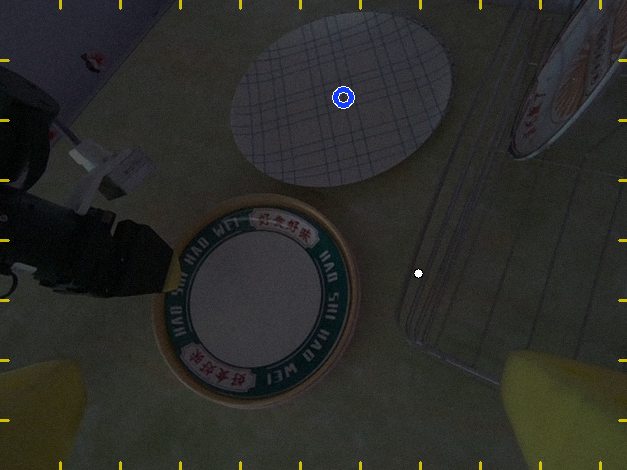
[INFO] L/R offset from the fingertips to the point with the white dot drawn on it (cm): right: 12.2
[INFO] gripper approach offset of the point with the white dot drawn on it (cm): 25.8
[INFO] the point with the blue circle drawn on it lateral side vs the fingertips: right
